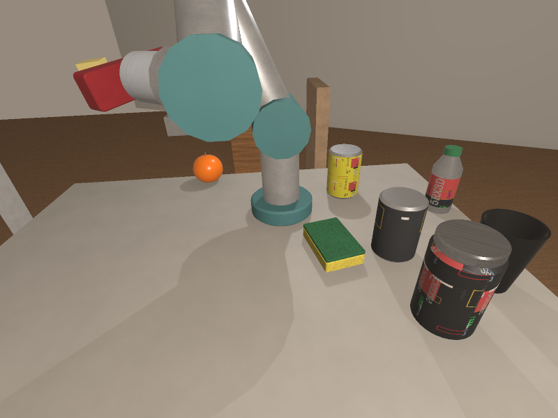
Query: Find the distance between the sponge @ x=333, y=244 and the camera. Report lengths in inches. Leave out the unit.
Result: 19.3
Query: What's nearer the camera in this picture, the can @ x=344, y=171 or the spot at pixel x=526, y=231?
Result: spot at pixel x=526, y=231
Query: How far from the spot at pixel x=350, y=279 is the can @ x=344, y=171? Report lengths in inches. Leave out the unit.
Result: 10.4
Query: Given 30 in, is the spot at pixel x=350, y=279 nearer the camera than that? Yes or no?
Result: Yes
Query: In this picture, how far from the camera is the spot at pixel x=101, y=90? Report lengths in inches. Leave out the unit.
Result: 14.5
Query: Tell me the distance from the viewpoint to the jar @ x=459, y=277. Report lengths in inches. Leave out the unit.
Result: 12.3
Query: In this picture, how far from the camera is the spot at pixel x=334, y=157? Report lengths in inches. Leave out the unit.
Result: 24.8
